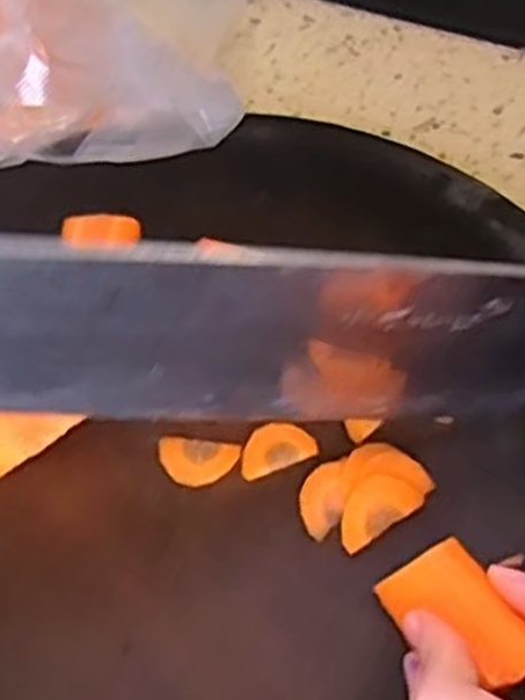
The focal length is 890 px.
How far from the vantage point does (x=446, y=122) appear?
1.477 feet

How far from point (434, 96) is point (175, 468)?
263mm

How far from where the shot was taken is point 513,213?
0.353 metres

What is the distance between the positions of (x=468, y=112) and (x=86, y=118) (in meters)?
0.208

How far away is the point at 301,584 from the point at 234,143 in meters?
0.192

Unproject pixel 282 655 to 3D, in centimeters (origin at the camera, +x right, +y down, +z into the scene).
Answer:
(0.6, 8.5, 26.9)

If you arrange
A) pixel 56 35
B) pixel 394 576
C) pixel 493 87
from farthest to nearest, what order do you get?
1. pixel 493 87
2. pixel 56 35
3. pixel 394 576

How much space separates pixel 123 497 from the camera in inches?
11.88

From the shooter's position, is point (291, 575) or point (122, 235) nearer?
point (291, 575)

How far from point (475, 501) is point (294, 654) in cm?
7.1

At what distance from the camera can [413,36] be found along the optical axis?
0.494 metres

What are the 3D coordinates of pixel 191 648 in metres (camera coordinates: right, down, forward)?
(-0.020, 0.084, 0.273)

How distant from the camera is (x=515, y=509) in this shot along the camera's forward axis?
28.2 centimetres

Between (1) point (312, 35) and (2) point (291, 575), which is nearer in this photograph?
(2) point (291, 575)

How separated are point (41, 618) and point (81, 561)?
0.064 feet

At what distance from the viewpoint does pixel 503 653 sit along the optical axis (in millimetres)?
249

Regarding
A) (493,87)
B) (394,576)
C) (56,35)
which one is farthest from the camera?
(493,87)

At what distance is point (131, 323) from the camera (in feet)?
0.650

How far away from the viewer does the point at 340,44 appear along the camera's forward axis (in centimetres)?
49.1

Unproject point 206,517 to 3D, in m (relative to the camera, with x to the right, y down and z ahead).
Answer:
(-0.018, 0.052, 0.296)

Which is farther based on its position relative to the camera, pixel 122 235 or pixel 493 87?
pixel 493 87

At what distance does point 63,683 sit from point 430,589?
107 mm

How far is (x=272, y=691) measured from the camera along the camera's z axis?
263 millimetres
